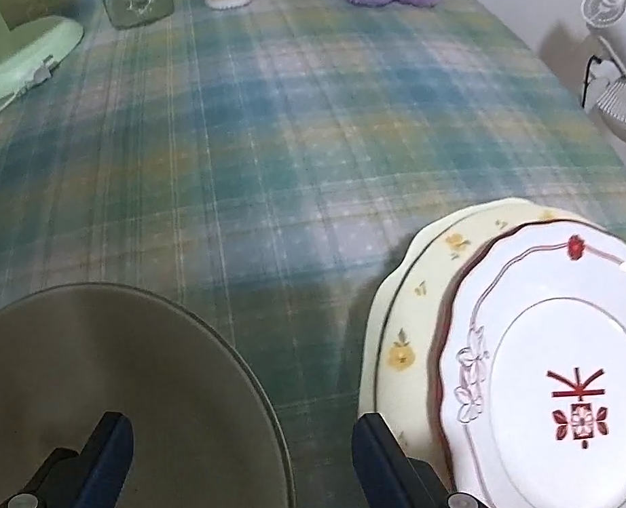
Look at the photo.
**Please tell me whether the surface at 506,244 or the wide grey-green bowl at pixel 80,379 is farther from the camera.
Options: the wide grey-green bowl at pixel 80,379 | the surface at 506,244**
the surface at 506,244

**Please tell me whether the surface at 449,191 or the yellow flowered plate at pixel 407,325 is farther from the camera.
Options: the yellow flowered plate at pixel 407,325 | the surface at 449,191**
the surface at 449,191

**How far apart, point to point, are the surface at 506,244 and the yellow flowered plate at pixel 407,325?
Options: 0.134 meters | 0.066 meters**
0.066 meters

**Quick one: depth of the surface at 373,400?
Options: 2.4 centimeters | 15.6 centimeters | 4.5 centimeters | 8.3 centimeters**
15.6 centimeters

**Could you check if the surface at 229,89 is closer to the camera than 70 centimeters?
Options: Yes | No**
Yes

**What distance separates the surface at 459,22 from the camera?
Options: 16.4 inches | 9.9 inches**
16.4 inches

